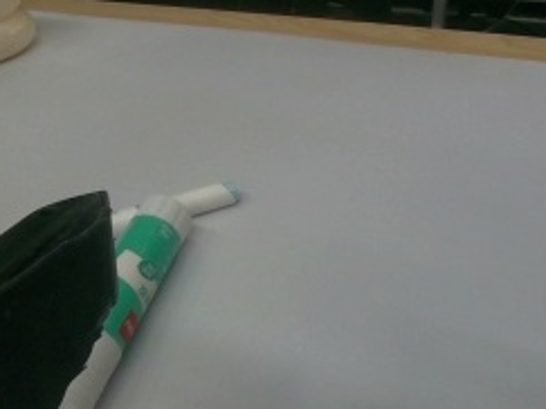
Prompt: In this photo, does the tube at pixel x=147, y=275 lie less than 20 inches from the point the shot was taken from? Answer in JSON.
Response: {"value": true}

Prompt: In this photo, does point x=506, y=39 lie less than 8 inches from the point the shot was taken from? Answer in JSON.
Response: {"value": false}

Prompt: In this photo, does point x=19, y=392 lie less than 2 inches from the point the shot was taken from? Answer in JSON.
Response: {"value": false}

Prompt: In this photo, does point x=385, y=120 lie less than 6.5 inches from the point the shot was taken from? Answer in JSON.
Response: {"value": false}

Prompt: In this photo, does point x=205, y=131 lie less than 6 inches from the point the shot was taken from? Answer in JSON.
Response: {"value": false}

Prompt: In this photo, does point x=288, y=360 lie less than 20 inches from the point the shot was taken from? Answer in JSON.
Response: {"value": true}

